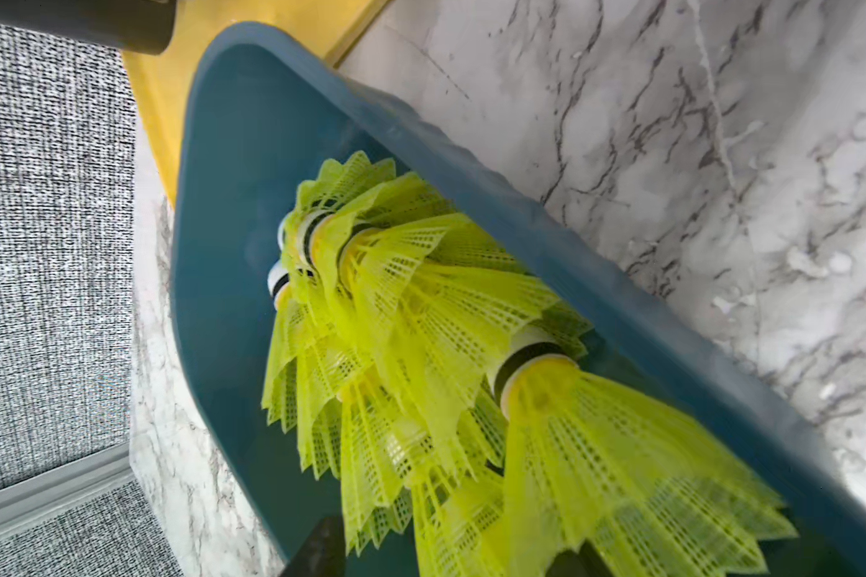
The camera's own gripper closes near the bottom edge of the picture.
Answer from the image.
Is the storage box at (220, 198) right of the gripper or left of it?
left
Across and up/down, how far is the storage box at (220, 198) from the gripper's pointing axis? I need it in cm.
10.0 centimeters left, then 4.3 centimeters up
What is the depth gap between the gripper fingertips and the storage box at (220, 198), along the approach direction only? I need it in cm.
12.2 centimeters
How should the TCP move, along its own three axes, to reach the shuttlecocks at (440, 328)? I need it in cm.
0.1 centimeters left, then 2.9 centimeters up, then 4.1 centimeters forward
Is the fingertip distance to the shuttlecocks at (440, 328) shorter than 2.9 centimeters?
no
